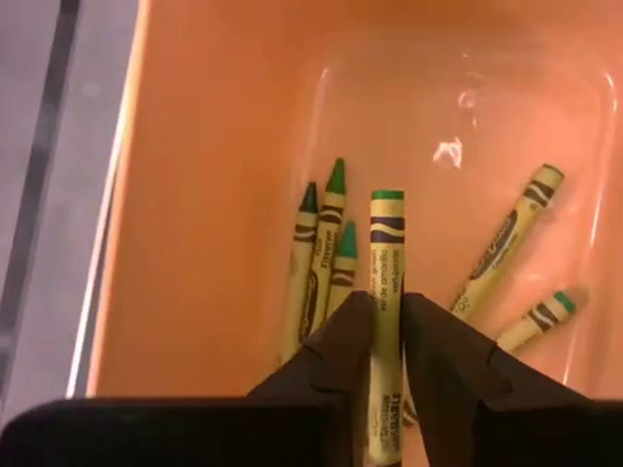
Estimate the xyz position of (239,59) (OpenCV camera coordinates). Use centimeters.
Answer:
(-2.1, -5.3, 13.0)

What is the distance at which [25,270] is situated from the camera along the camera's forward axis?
4.549ft

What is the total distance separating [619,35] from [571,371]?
0.365ft

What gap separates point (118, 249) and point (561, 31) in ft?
0.492

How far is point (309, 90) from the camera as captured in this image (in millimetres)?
162

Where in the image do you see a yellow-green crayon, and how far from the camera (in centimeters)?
(383, 292), 10.5 centimeters

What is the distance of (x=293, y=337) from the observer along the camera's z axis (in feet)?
0.547

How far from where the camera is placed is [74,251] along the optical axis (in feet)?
4.342

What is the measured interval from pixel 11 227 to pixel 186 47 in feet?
5.184

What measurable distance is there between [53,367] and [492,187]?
1540 mm

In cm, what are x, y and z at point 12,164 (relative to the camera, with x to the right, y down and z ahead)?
(-93.3, -21.8, 139.6)

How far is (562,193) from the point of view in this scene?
13.9cm

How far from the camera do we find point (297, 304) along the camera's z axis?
0.166 metres

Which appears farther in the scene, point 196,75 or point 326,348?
point 196,75

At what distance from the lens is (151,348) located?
122 millimetres

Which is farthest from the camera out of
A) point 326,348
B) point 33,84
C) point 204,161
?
point 33,84

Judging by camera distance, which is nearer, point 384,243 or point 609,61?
point 384,243

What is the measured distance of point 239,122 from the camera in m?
0.137
